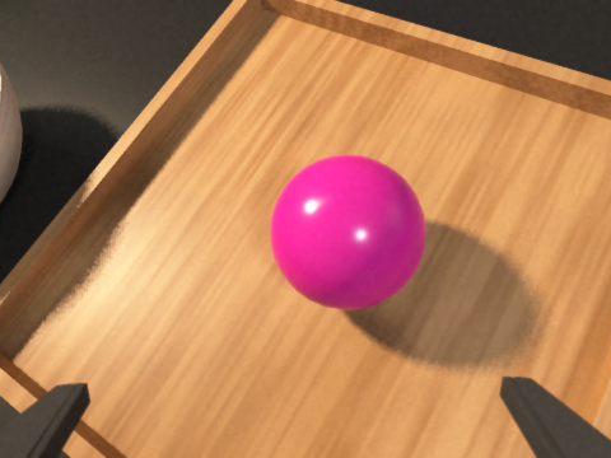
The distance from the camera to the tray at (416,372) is 7 inches.
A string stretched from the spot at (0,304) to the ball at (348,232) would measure 6 inches.
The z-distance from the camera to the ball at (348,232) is 5 inches.
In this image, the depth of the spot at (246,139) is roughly 9 inches.
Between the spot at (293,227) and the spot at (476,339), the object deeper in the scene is the spot at (476,339).
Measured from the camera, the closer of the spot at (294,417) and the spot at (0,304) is the spot at (294,417).
